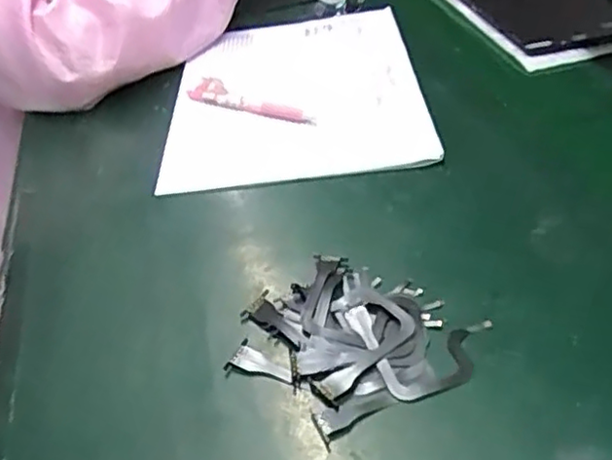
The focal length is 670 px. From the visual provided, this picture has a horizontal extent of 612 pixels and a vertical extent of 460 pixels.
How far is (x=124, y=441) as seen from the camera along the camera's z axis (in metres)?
0.32

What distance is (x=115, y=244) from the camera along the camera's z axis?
1.481 ft

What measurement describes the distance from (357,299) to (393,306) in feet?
0.07

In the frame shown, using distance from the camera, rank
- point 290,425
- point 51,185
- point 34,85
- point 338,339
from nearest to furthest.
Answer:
point 290,425 < point 338,339 < point 51,185 < point 34,85

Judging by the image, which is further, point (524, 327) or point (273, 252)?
point (273, 252)

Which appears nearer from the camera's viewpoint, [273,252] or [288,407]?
[288,407]

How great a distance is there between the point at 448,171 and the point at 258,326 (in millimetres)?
198

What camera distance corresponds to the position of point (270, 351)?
361mm

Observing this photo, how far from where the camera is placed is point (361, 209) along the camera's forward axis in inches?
18.52

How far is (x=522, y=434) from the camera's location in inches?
11.89

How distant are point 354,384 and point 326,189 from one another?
0.602ft

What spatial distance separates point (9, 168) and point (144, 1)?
0.825 feet

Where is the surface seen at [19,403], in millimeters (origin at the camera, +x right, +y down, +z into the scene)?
(-145, 88, 347)

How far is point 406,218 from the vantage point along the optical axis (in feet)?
1.51

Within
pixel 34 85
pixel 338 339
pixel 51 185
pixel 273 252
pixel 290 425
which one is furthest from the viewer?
pixel 34 85

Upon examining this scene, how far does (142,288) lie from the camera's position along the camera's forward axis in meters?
0.41

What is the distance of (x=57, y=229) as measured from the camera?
0.48m

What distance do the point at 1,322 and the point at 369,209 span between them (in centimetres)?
24.4

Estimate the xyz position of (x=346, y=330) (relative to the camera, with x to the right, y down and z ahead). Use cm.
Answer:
(2.2, 5.4, 36.1)

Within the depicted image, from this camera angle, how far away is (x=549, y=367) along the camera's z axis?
33.5cm

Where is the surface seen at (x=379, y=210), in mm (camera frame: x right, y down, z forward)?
(52, -14, 469)

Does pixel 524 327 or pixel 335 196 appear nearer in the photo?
pixel 524 327

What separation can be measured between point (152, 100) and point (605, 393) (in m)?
0.46
